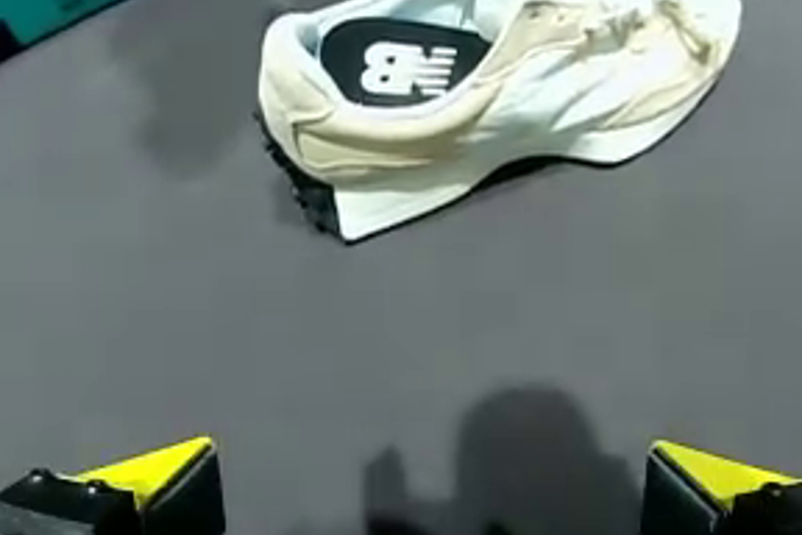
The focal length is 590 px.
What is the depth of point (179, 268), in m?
0.310
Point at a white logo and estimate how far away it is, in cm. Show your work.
Position in the image: (402, 68)
Endpoints: (367, 67), (453, 73)
Size in the image = √((453 − 367)² + (73 − 67)²) = 86 px
Physical size ≈ 4.0 cm
Distance = focal length × physical size ÷ size in the image = 590 × 4.0 ÷ 86 = 27.4 cm
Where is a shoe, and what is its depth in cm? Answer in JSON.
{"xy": [530, 40], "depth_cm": 23.9}
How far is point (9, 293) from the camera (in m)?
0.305
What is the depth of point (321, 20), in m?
0.252
